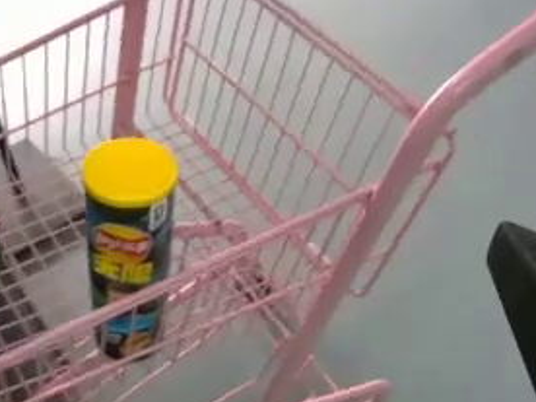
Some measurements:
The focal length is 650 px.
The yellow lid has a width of 65 millimeters.
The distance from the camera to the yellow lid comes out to 462 millimeters.
